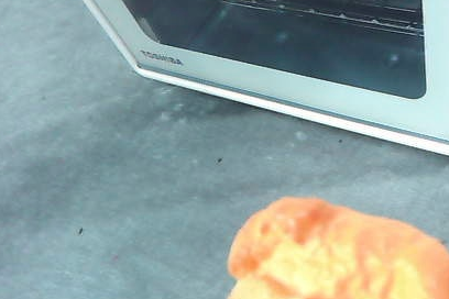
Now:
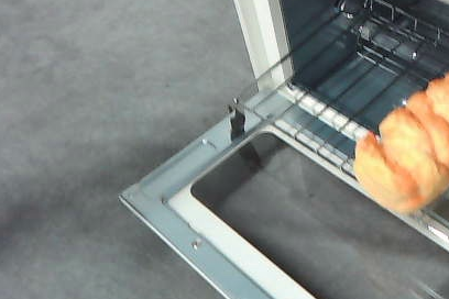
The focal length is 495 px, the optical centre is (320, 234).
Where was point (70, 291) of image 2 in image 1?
out of view
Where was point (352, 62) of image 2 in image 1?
[221, 11]
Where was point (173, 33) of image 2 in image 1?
[36, 44]
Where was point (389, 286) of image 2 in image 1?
hidden
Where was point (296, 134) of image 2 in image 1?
hidden
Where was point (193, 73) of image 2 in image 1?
[66, 76]
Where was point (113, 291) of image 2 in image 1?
out of view
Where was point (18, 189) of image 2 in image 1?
out of view
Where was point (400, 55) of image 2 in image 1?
out of view
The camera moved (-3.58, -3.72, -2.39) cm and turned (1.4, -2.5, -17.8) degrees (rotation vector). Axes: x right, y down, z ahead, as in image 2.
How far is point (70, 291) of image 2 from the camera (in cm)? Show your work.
In image 1: out of view, so can't triangulate
Estimated depth ~ 40.0 cm
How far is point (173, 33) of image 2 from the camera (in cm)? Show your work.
In image 1: (36, 44)
Lens distortion: small
Without the rotation = (36, 44) rotated by (-1.4, 2.5, 17.8) degrees = (133, -10)
Shift in y = -10 - 33 = -43 px
Pixels from centre = -10 - 234 = -244 px
Depth = (focal length * move down - pixels from centre * move ahead) / shift = (495 * (-3.72) - (-244) * (-2.39)) / (-43) = (-1841.4 - 583.16) / (-43) = -2424.56 / (-43) = 56.4 cm
